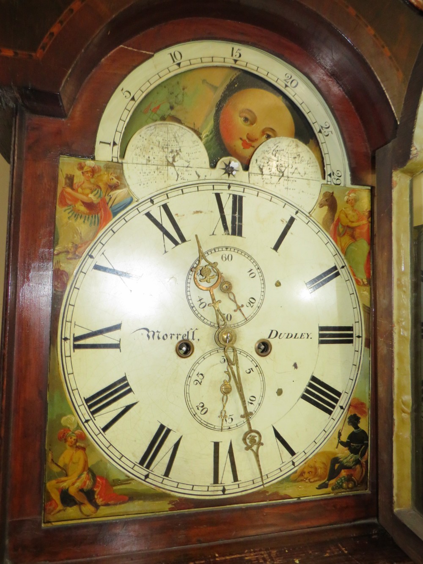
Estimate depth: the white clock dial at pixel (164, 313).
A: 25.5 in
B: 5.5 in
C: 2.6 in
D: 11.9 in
A: 25.5 in
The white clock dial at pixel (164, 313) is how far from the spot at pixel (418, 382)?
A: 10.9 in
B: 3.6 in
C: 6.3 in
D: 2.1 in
A: 10.9 in
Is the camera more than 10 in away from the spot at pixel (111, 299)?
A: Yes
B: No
A: Yes
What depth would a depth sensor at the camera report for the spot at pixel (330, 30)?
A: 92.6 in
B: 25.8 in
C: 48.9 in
B: 25.8 in
